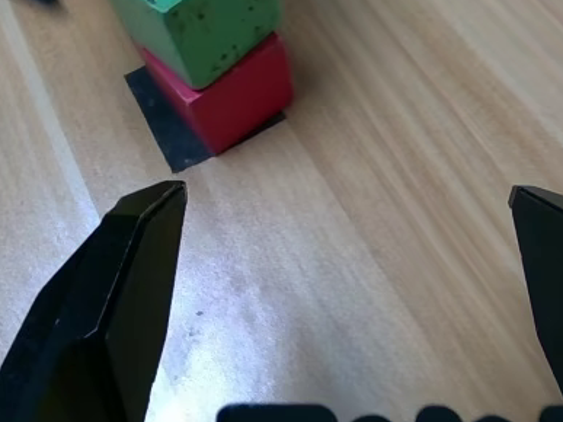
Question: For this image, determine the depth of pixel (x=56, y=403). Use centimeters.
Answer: Around 7.7 centimeters.

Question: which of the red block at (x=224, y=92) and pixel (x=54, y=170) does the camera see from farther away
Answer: Pixel (x=54, y=170).

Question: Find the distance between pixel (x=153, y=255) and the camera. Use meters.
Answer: Around 0.106 meters.

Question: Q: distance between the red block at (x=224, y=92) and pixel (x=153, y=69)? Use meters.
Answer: Around 0.031 meters.

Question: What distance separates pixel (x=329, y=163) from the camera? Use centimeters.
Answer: Around 21.5 centimeters.

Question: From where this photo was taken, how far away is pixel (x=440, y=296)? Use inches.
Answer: Around 7.5 inches.

